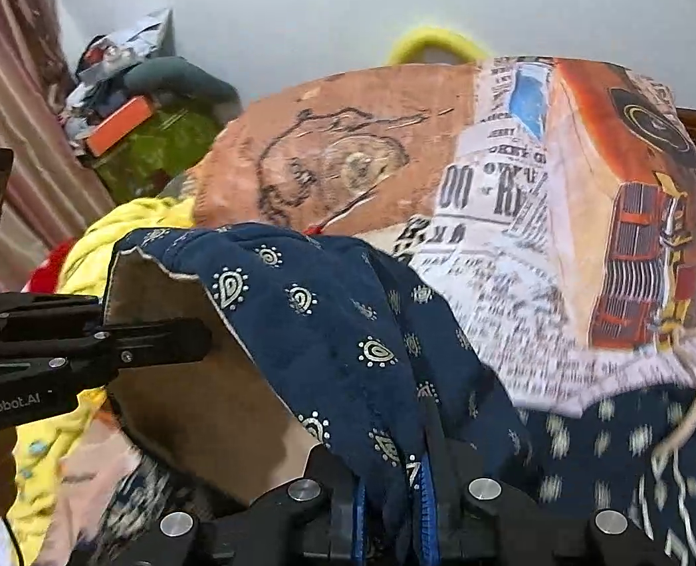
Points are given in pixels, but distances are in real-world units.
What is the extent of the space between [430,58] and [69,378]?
1337 mm

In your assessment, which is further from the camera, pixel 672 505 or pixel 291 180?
pixel 291 180

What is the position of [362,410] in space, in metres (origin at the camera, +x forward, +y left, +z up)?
(0.093, -0.003, -0.030)

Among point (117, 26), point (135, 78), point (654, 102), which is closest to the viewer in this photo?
point (654, 102)

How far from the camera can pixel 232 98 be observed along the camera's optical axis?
1560mm

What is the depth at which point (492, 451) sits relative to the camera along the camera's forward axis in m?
0.112

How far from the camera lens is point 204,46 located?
1.412 m

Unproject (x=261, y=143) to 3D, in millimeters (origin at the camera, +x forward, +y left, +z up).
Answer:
(592, 134, 213)

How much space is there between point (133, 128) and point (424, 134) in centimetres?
123.7

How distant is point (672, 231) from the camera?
31.7 centimetres

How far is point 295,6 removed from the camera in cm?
118.6

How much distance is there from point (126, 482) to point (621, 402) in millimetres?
398

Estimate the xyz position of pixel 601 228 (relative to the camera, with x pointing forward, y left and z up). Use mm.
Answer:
(351, -251, 59)

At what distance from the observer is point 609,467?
0.498 ft

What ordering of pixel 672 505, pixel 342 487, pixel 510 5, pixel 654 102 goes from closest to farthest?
1. pixel 342 487
2. pixel 672 505
3. pixel 654 102
4. pixel 510 5

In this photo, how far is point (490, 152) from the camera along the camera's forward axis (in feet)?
1.357

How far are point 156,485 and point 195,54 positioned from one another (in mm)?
1697

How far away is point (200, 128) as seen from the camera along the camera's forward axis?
5.128 feet

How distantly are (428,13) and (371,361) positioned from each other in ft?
4.313

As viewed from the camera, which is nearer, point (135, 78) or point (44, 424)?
point (44, 424)

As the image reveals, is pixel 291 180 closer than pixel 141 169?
Yes

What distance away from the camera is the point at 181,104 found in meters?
1.453

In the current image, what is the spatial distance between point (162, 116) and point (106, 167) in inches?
13.10
